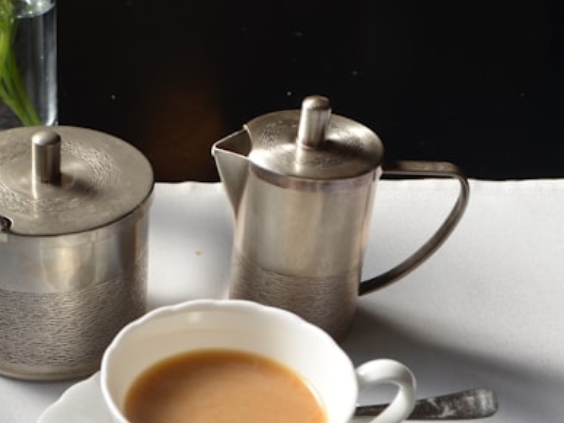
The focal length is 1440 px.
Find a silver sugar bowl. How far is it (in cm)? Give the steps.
Position in the image: (44, 245)
Edges: (38, 379), (50, 126)
Apparent span = √((50 − 38)² + (379 − 126)²) = 253 px
Real span ≈ 10.2 cm
Distance = focal length × real span / apparent span = 1440 × 10.2 / 253 = 58.1 cm
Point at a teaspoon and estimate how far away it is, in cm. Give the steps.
Position in the image: (445, 406)
Edges: (354, 413), (494, 401)
Apparent span = √((494 − 354)² + (413 − 401)²) = 141 px
Real span ≈ 5.7 cm
Distance = focal length × real span / apparent span = 1440 × 5.7 / 141 = 58.2 cm
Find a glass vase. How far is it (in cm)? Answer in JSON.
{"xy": [13, 57], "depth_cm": 67.6}
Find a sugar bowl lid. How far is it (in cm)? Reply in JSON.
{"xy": [41, 181], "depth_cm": 57.8}
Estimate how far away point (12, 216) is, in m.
0.56
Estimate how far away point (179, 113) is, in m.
0.82
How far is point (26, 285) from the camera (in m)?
0.57
